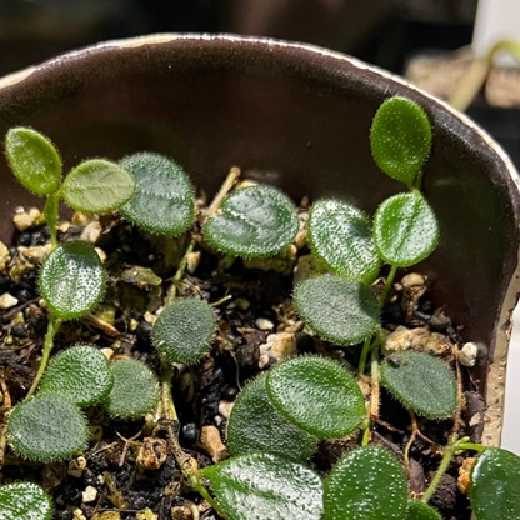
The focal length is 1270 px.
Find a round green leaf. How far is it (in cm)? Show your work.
Position in the image: (268, 495)
Edge pixels: (201, 471), (321, 514)
Span in pixels = sqrt((321 - 201)^2 + (514 - 471)^2) = 127 px
Real span: about 1.8 cm
Distance = focal length * real span / span in pixels = 1270 * 1.8 / 127 = 18.0 cm
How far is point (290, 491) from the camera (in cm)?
18.5
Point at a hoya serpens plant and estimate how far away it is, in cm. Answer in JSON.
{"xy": [261, 454], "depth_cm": 18.7}
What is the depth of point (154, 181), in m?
0.203
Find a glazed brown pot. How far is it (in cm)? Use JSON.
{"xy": [204, 135], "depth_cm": 22.1}
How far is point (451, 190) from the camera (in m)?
0.202
